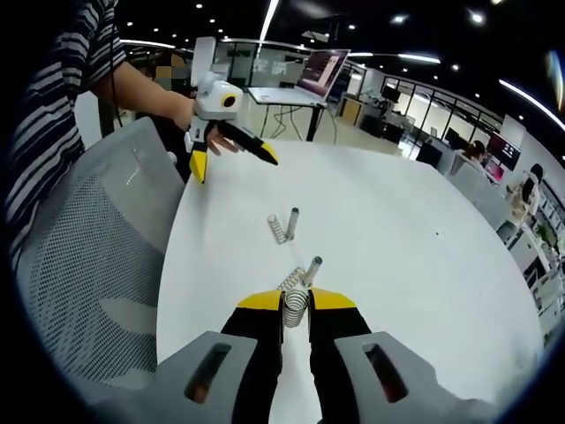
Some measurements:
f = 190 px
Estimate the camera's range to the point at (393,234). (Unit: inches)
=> about 13.7 in
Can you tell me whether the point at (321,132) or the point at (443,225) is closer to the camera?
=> the point at (443,225)
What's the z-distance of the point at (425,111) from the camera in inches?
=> about 159.6 in
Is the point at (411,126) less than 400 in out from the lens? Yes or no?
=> yes
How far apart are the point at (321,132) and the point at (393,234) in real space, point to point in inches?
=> about 146.9 in
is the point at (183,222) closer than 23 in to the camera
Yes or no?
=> yes
